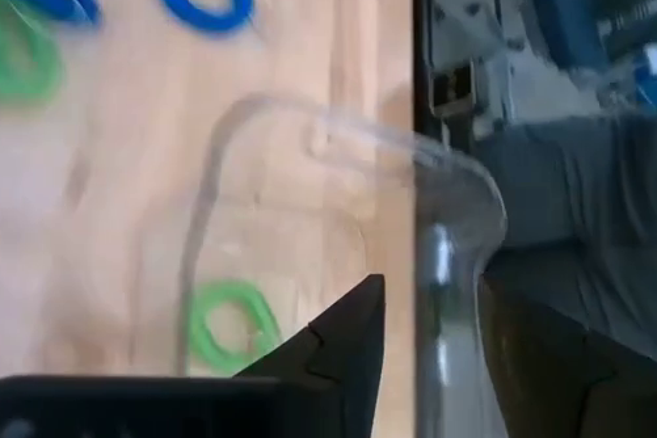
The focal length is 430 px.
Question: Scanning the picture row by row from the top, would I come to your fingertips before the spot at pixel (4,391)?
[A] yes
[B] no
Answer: A

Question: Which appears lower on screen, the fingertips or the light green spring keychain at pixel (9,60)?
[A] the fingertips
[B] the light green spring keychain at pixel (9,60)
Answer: A

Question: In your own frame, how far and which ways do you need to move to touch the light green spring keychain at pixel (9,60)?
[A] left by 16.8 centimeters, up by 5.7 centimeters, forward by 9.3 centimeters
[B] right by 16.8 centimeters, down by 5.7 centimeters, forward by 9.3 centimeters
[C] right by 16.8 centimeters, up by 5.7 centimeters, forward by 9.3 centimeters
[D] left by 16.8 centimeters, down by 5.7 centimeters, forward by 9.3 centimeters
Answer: A

